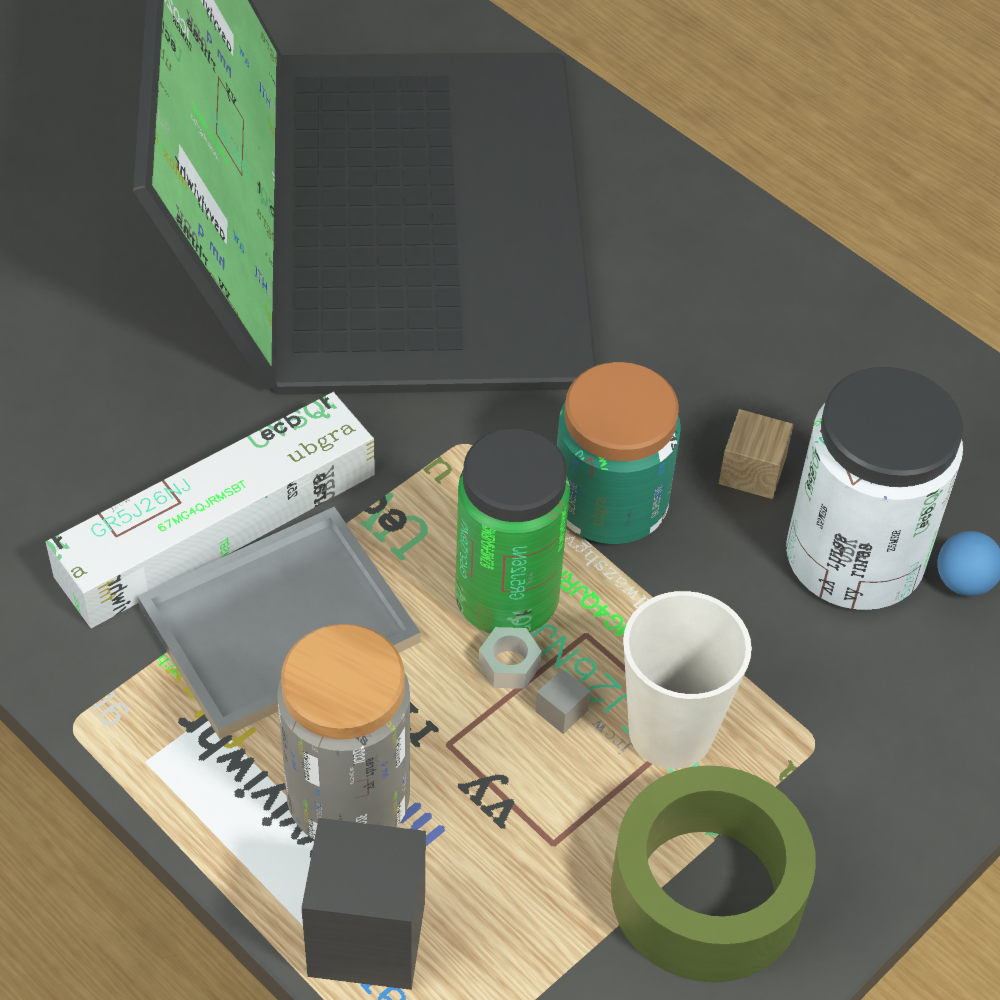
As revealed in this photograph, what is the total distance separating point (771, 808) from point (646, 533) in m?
0.23

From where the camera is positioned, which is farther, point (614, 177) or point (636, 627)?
point (614, 177)

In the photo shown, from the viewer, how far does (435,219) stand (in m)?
1.50

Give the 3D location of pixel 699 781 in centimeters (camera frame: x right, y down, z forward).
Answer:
(11.0, 15.6, 120.5)

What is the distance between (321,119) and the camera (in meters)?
1.56

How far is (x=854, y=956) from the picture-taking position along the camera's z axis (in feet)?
3.93

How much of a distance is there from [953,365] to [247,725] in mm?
536

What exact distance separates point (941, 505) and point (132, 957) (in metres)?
1.12

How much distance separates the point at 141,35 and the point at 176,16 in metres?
0.25

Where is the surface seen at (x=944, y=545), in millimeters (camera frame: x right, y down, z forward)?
(272, 28, 1334)

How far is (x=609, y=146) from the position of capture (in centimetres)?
157.2

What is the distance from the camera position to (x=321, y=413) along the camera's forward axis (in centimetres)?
136.5

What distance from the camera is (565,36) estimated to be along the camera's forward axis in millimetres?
2904

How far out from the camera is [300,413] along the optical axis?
1.36 meters

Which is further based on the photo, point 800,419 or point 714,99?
point 714,99

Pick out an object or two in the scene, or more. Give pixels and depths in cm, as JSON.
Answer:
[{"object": "tray", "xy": [266, 612], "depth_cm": 131.7}]

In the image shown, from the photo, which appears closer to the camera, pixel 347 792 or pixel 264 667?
pixel 347 792

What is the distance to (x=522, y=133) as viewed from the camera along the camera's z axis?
1560mm
